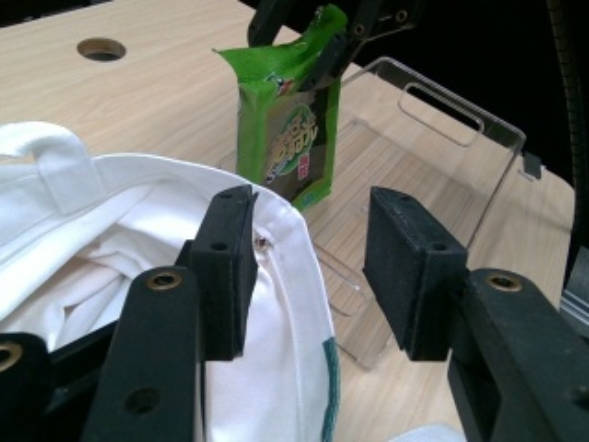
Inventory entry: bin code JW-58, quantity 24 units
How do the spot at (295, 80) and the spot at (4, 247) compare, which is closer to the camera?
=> spot at (4, 247)
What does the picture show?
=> Robot grippers work over a table with a white cloth bag, a green packet and a clear plastic tray.
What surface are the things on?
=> A light wood-grain tabletop
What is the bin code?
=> JW-58
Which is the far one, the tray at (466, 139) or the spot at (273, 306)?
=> tray at (466, 139)
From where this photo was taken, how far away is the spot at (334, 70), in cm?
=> 23.0
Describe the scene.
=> A black two-fingered gripper is in the foreground, beside an open white fabric bag. Behind it, another black gripper holds a green packet near a clear plastic tray. Everything is on or above a light wooden table.
